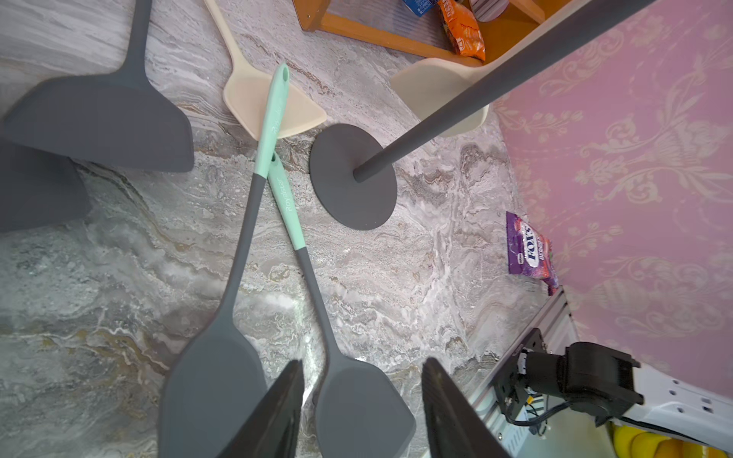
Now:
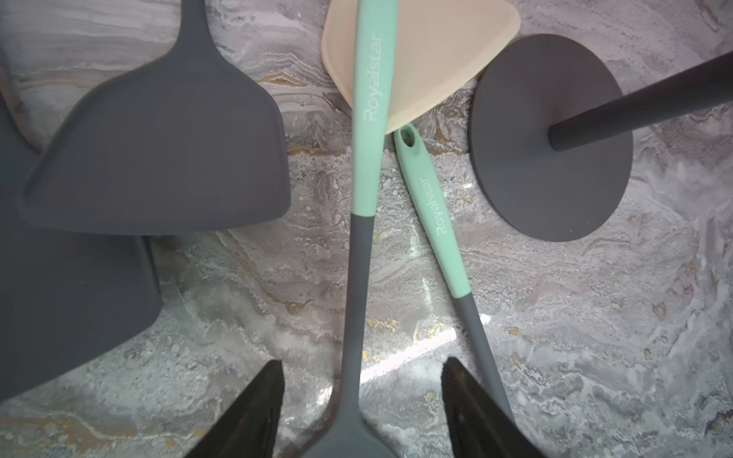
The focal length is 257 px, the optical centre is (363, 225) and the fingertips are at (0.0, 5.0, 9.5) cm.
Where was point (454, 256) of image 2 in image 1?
[296, 224]
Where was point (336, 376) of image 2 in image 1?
[209, 297]
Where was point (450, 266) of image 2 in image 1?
[294, 230]
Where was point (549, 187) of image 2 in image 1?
[354, 199]
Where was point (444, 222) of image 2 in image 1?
[290, 204]
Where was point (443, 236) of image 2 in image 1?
[290, 212]
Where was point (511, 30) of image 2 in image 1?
[324, 118]
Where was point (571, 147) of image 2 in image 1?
[364, 179]
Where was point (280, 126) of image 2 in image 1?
[190, 130]
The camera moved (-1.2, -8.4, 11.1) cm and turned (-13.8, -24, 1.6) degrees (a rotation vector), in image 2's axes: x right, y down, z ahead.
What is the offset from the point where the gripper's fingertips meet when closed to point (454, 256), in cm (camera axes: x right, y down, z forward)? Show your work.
Same point in image 1: (296, 224)
Lens distortion: small
With the camera's turn undone = (296, 224) rotated by (13.8, 24, -1.6) degrees = (405, 161)
Disparity in y = 161 − 256 = -95 px
Pixels from centre = 161 − 225 = -64 px
Depth = (focal length × move down − pixels from centre × move ahead) / disparity = (257 × (-8.4) − (-64) × 11.1) / (-95) = (-2158.8 − (-710.4)) / (-95) = -1448.4 / (-95) = 15.2 cm
Right of the camera = (x − centre x) × depth / focal length = (454 − 363) × 15.2 / 257 = 5.4 cm
Down from the camera = (y − centre y) × depth / focal length = (256 − 225) × 15.2 / 257 = 1.8 cm
Offset = (right, down, depth) − fingertips = (5.4, 1.8, 15.2) − (0.0, 5.0, 9.5) = (5.4, -3.2, 5.7) cm
Between the fingers? no
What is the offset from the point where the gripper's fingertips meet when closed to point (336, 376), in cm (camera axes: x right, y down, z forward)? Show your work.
Same point in image 1: (209, 297)
Lens distortion: small
With the camera's turn undone = (209, 297) rotated by (13.8, 24, -1.6) degrees = (336, 230)
Disparity in y = 230 − 376 = -146 px
Pixels from centre = 230 − 225 = 5 px
Depth = (focal length × move down − pixels from centre × move ahead) / disparity = (257 × (-8.4) − 5 × 11.1) / (-146) = (-2158.8 − 55.5) / (-146) = -2214.3 / (-146) = 15.2 cm
Right of the camera ≈ -1.6 cm
Down from the camera ≈ 8.4 cm
Offset = (right, down, depth) − fingertips = (-1.6, 8.4, 15.2) − (0.0, 5.0, 9.5) = (-1.6, 3.4, 5.7) cm
Between the fingers? no
